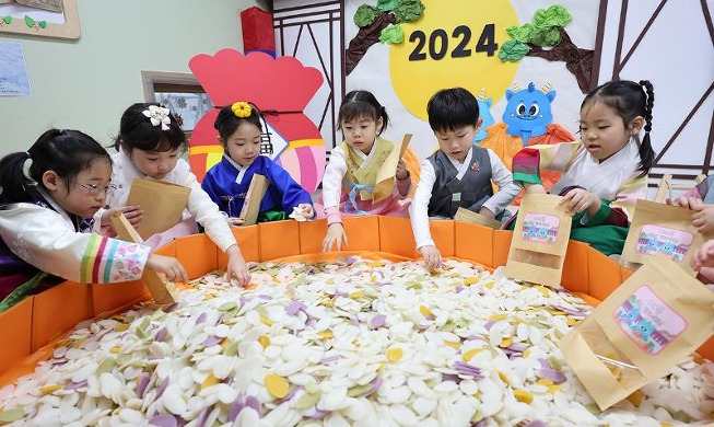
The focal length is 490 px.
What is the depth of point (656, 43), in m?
2.198
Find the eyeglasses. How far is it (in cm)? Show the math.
Pixel: (96, 188)
Endpoints: (72, 181), (115, 188)
Size in the image = √((115 − 72)² + (188 − 181)²) = 44 px
Real size ≈ 10.3 cm
Distance from the camera = focal length × real size ÷ size in the image = 490 × 10.3 ÷ 44 = 114.7 cm
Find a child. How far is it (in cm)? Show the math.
Pixel: (457, 171)
Endpoints: (437, 267), (466, 90)
Size in the image = √((466 − 437)² + (267 − 90)²) = 179 px
Real size ≈ 60.1 cm
Distance from the camera = focal length × real size ÷ size in the image = 490 × 60.1 ÷ 179 = 164.5 cm
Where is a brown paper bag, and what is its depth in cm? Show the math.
Pixel: (539, 240)
Endpoints: (534, 283), (547, 194)
Size in the image = √((547 − 534)² + (283 − 194)²) = 90 px
Real size ≈ 24.8 cm
Distance from the camera = focal length × real size ÷ size in the image = 490 × 24.8 ÷ 90 = 135.0 cm
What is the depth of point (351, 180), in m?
1.817
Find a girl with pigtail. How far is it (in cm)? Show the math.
Pixel: (598, 163)
Endpoints: (572, 238), (631, 82)
Size in the image = √((631 − 572)² + (238 − 82)²) = 167 px
Real size ≈ 47.4 cm
Distance from the camera = focal length × real size ÷ size in the image = 490 × 47.4 ÷ 167 = 139.1 cm
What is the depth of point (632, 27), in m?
2.219
